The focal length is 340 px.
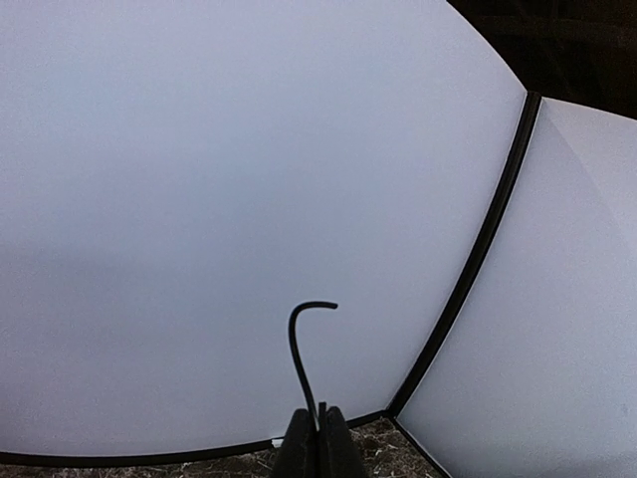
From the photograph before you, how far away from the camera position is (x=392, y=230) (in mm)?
609

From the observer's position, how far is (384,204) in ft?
1.886

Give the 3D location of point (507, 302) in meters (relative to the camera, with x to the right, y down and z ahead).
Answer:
(0.466, 0.146, 0.708)

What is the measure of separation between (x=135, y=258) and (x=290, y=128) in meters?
0.262

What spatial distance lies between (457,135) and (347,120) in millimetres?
264

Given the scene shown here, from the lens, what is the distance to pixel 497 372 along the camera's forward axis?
695 mm

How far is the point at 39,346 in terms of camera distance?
361 millimetres

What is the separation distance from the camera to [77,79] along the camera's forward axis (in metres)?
0.281

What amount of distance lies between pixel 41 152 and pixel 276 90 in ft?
0.969

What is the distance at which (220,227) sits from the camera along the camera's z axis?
44.4cm

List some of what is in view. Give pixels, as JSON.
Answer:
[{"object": "thin black cable", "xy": [296, 349]}]

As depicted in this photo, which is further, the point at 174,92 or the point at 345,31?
the point at 345,31

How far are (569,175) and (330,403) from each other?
763 millimetres

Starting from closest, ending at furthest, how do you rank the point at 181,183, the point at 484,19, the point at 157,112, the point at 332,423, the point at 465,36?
the point at 332,423, the point at 157,112, the point at 181,183, the point at 465,36, the point at 484,19

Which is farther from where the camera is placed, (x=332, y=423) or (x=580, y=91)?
(x=580, y=91)

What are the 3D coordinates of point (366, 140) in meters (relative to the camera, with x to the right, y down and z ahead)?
(0.087, -0.152, 0.503)

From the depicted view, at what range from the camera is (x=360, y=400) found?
81.0cm

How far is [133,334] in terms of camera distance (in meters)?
0.435
